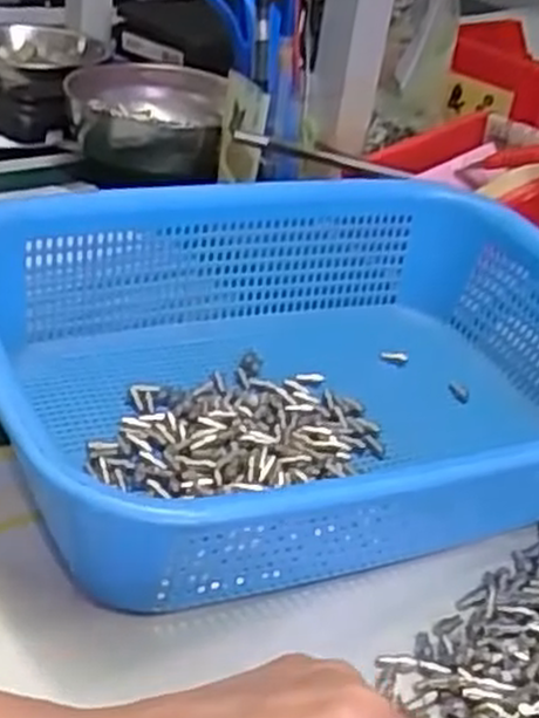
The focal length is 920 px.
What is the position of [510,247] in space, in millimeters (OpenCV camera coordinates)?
(122, -55, 482)

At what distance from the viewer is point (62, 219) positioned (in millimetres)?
412

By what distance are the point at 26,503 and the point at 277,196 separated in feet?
0.645

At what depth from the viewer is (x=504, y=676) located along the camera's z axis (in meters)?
0.307

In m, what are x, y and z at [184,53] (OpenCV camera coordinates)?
(-0.065, -0.228, 0.719)

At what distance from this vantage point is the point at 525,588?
1.165 ft

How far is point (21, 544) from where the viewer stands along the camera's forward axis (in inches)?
13.19

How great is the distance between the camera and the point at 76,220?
41.5cm

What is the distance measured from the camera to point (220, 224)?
45.1cm

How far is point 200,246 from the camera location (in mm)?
453

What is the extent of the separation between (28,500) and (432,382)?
8.36 inches

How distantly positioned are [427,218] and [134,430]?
0.668ft

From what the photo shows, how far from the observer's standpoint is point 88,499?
26.5 cm

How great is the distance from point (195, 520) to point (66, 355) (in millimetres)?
193

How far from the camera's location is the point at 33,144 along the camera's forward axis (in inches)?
26.07

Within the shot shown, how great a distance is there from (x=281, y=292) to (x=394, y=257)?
65mm

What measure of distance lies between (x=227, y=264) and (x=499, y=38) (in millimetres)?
500

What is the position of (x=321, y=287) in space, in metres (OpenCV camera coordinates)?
(0.027, -0.037, 0.499)
